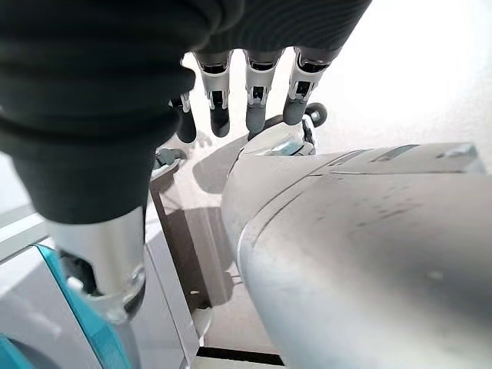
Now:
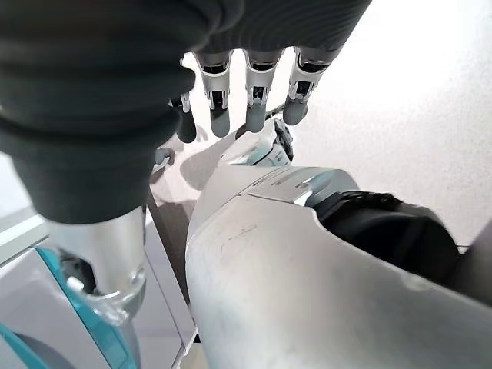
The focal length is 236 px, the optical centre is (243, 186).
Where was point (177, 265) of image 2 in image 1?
[183, 274]
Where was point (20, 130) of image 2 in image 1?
on the gripper
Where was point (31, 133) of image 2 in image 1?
on the gripper
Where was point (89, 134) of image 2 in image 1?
on the gripper
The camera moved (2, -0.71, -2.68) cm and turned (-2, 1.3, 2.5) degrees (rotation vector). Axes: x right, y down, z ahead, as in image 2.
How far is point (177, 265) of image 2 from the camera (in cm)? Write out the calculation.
In image 1: (183, 274)
Lens distortion: small
With the camera's turn undone = (183, 274) rotated by (2, -1.3, -2.5) degrees = (182, 268)
Disparity in x = 182 − 177 = 5 px, too small to triangulate
Estimated depth ≈ 89.8 cm
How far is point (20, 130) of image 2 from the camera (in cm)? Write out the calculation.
In image 1: it moves with the camera, so can't triangulate
Estimated depth ≈ 4.4 cm
